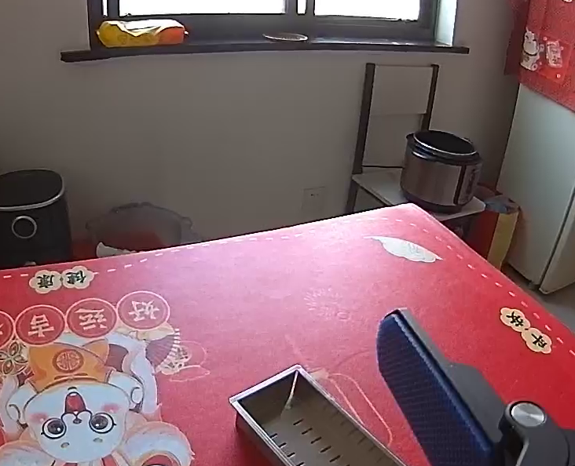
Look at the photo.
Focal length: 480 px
Say how far point (51, 19) is from point (573, 205). (in centimeters) Just the number.
201.4
how far is point (236, 338) from point (355, 274) in real life
(in centimeters) Just the number.
24.1
Please determine whether point (132, 384) is closer to the camera than point (236, 338). Return a boolean.
True
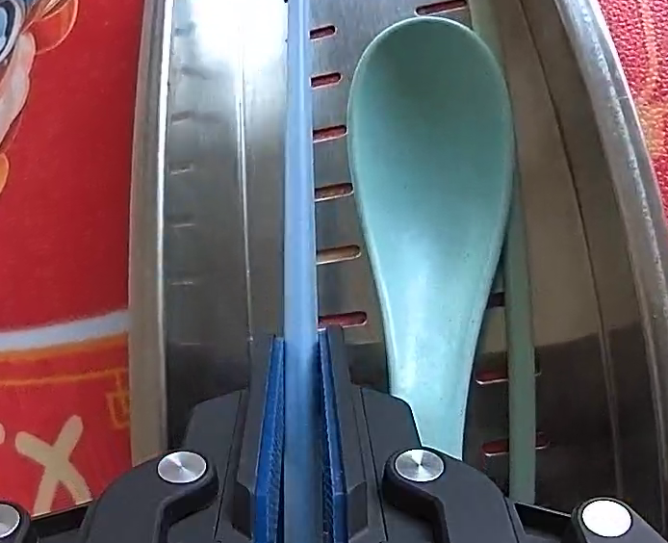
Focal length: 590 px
Say how far point (586, 183) is from point (289, 165). (in centimeters) Just the number.
6.7
how far is point (115, 275) from point (341, 105) in real life
(in centimeters) Just the number.
7.8
Please determine whether point (341, 105) is closer to the camera than point (551, 358). Return a boolean.
False
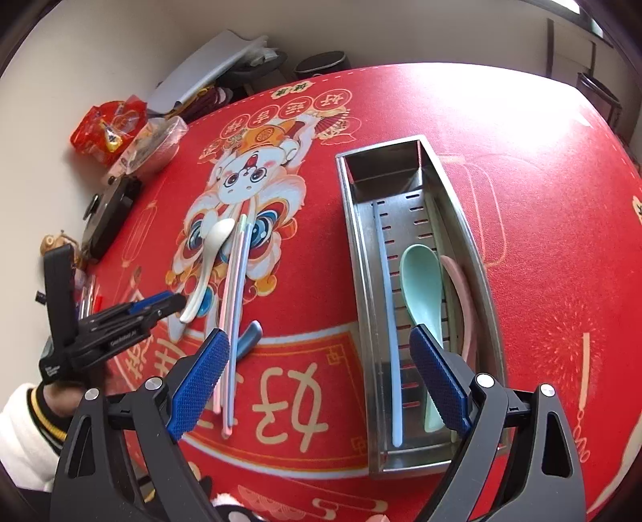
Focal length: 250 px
Say how far point (425, 182) is from point (462, 400). (in centimeters) Just the number.
22.8
how far is point (142, 147) from point (391, 432) in real life
(in centimeters) Just the number.
76.0
Please determine whether point (265, 249) is closer to the camera than point (142, 147). Return a boolean.
True
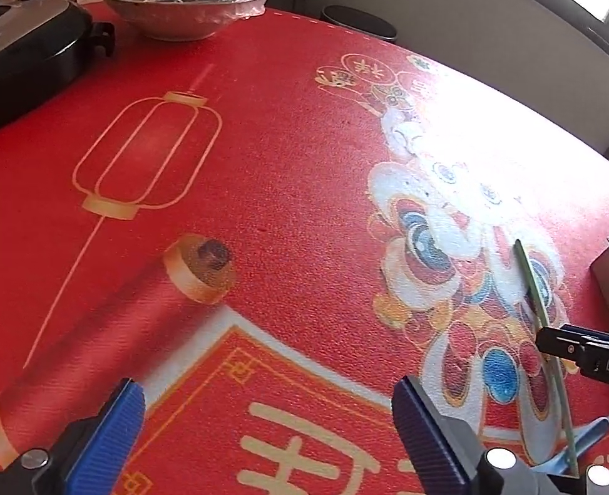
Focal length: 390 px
Say how far point (439, 331) is from point (64, 203). (in centimeters) Just the number.
26.0
how far is point (122, 413) from point (78, 20) in real life
(in centimeters) Just the number.
39.0
Please determine whether point (427, 273) is closer to the camera than point (122, 413). Return a boolean.
False
